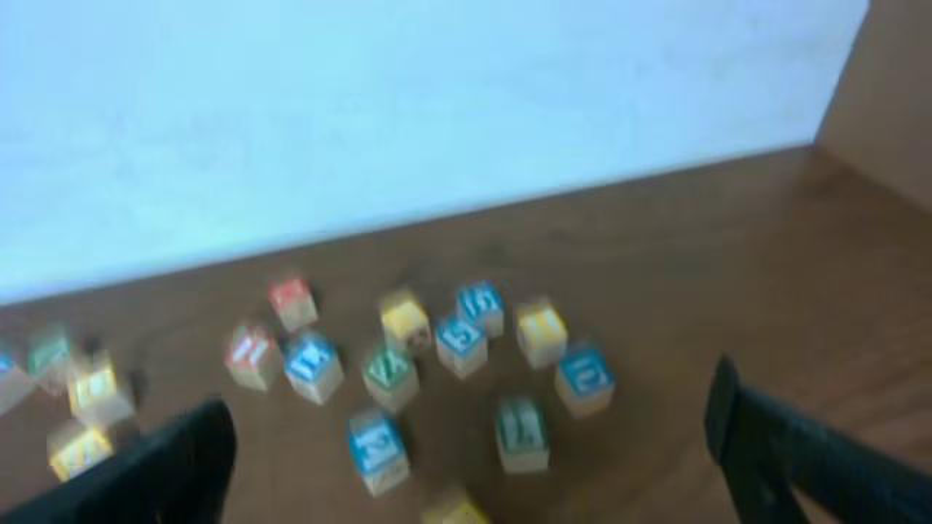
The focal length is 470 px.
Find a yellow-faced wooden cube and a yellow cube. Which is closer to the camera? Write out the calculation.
Yellow-faced wooden cube: pixel (542, 328), depth ≈ 37.9 cm
Yellow cube: pixel (79, 444), depth ≈ 32.1 cm
Comparison: 32.1 < 37.9
Answer: yellow cube
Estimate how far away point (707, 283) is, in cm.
44.8
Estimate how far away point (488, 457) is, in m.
0.330
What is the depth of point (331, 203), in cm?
50.1
